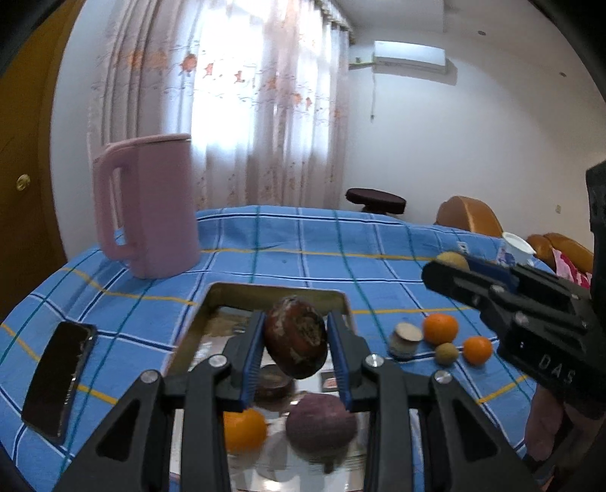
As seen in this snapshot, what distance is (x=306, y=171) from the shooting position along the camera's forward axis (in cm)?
187.0

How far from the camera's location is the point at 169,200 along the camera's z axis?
0.943 ft

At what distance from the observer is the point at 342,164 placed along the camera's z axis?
2318mm

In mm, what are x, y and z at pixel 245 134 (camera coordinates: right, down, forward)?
(-295, -719, 1173)

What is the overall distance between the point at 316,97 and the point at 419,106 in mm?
1185

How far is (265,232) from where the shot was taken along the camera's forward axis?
42.5 centimetres

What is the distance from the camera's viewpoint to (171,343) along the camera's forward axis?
0.669ft

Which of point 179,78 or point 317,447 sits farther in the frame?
point 179,78

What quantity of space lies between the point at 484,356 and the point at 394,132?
8.404ft

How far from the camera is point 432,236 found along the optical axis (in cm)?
44.1

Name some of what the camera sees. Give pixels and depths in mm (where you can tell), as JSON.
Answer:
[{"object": "purple round fruit", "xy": [320, 426], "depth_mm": 111}, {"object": "small jar", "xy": [406, 339], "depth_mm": 204}, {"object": "white cup", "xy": [517, 248]}, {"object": "shiny metal tray", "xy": [212, 303], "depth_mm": 243}, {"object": "table", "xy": [303, 235], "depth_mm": 431}, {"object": "black phone", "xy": [59, 379]}]

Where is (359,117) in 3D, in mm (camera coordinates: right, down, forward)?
(706, -1587, 2171)

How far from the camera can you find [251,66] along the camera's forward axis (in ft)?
3.21

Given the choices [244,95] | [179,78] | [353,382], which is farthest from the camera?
[244,95]

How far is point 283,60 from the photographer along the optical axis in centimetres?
107.8

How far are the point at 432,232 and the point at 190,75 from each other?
108.8cm

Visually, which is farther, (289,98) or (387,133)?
(387,133)

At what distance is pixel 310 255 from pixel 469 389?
1.059 ft
